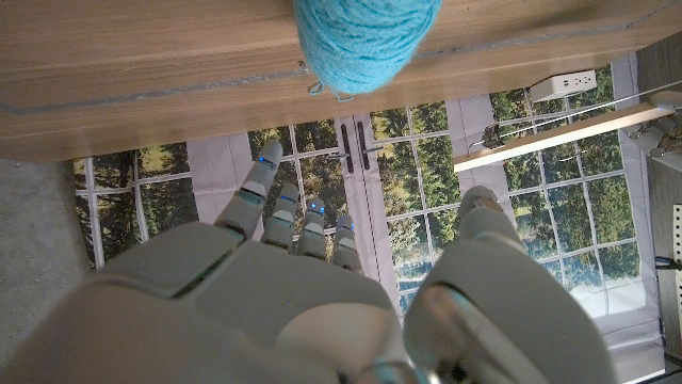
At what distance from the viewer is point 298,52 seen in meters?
0.335

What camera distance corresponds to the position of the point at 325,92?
0.480 metres

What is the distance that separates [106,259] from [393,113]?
828mm

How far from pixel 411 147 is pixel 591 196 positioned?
0.595 meters

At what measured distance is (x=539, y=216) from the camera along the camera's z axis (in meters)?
0.715

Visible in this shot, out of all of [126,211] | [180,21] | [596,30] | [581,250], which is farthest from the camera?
[581,250]

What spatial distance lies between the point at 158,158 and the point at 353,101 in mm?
512

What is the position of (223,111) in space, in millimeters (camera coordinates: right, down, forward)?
(-244, -164, 475)

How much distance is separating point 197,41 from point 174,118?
0.820ft

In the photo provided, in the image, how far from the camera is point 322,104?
533 millimetres

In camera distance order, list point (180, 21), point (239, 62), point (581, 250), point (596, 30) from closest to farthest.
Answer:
point (180, 21)
point (239, 62)
point (596, 30)
point (581, 250)

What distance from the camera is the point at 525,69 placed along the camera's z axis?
0.578 m

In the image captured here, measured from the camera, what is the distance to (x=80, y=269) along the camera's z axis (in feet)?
1.926

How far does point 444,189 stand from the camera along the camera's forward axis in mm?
688

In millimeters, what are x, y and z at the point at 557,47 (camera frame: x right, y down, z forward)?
(436, -289, 484)

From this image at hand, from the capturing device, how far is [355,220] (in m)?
0.655

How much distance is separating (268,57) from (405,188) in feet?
1.533

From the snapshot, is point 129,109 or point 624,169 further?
point 624,169

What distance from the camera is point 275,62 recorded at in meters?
0.347

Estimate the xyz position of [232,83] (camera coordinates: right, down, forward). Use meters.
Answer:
(-0.181, -0.173, 0.382)

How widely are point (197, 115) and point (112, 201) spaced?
0.353 meters

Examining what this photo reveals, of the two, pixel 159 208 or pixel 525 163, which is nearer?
pixel 159 208

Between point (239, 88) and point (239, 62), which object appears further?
point (239, 88)
